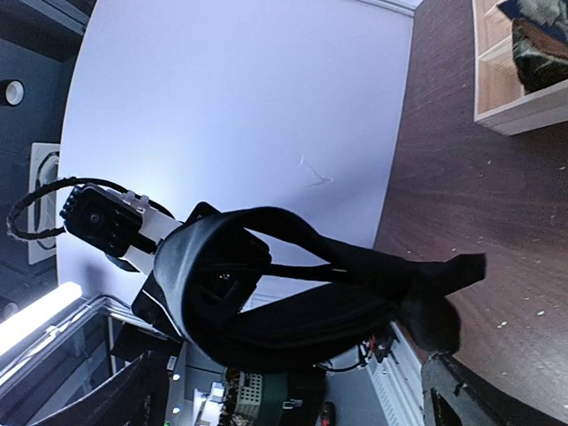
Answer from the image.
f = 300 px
Query: Tell which is farther away: point (169, 348) or point (493, 135).
Result: The more distant is point (169, 348).
Query: Relative to the camera, is point (326, 91) nearer than point (483, 282)?
Result: Nope
Query: Estimate, in the real 3D scene, the distance from point (102, 100) to point (493, 135).
Result: They're about 88.6cm apart.
Query: From point (169, 348), how far is point (326, 91)?
Result: About 91.5cm apart.
Query: Check: point (108, 227) nearer than 38cm to camera?
Result: Yep
Query: Need depth of point (149, 31) from the camera.
Result: Point (149, 31) sits about 66.7cm away.
